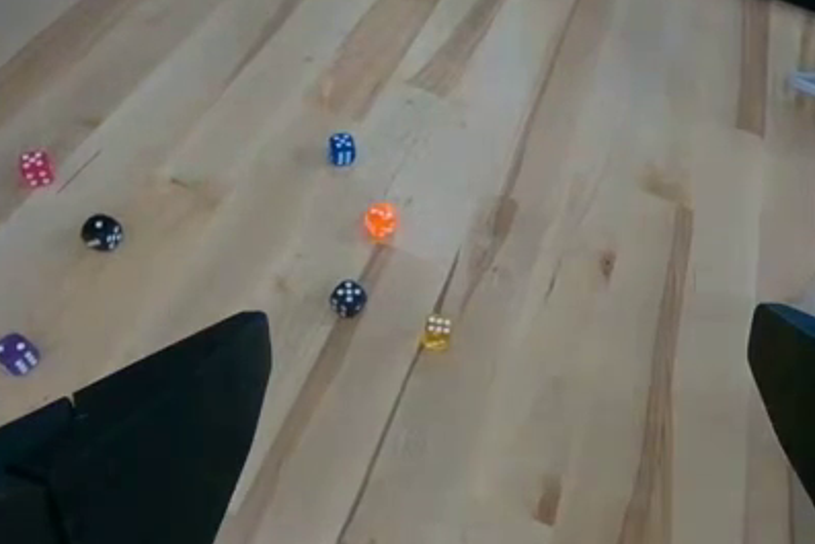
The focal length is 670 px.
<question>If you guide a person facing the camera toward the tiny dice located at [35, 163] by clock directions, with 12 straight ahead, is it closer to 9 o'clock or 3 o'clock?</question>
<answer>3 o'clock</answer>
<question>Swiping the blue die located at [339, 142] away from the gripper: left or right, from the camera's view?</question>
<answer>left</answer>
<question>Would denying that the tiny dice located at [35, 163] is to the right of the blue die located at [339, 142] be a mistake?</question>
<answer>no</answer>
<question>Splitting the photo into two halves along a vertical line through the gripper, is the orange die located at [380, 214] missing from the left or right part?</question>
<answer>right</answer>
